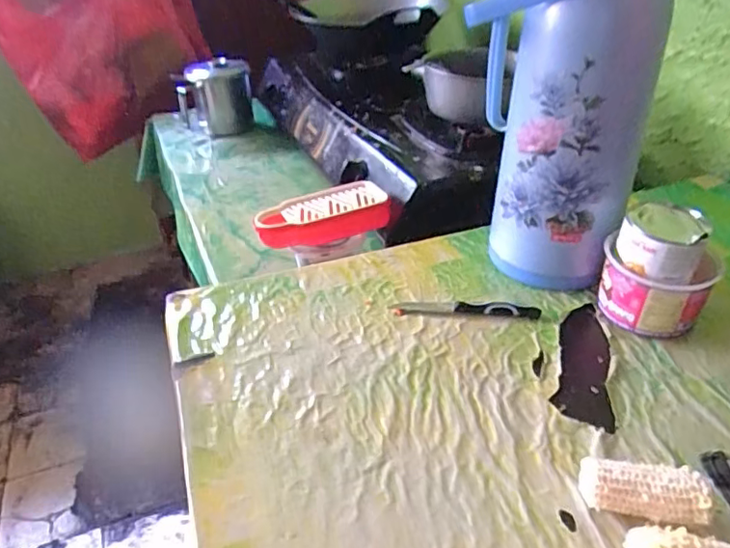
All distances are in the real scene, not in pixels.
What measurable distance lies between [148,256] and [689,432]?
68.69 inches

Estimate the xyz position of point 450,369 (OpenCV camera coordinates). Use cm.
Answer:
(8.0, 8.9, 53.8)

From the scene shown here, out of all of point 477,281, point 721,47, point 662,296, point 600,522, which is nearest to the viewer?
point 600,522

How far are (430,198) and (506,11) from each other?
0.272 metres

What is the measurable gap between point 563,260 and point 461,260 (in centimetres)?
12.0

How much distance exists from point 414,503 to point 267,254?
0.526 metres

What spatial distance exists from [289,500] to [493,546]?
0.149m

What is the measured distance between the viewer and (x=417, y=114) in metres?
0.982

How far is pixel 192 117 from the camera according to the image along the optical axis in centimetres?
133.0

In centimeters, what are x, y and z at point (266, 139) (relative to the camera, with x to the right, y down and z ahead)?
(-21.2, -29.0, 122.7)

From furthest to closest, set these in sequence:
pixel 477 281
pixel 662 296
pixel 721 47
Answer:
pixel 721 47, pixel 477 281, pixel 662 296

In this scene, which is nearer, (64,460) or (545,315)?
(545,315)

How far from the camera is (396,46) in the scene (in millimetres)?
1178

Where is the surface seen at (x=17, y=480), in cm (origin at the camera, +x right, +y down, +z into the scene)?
(-82.2, 49.0, 134.0)

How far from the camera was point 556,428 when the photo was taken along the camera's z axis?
0.477 metres

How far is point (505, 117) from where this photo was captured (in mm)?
645

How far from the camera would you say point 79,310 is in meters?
1.918

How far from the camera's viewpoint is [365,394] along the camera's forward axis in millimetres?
518

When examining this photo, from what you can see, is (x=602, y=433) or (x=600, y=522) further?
(x=602, y=433)

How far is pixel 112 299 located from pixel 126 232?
10.36 inches

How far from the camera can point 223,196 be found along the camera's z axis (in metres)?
1.042

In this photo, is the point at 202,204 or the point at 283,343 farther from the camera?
the point at 202,204

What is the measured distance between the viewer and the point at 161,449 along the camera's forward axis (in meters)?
1.374
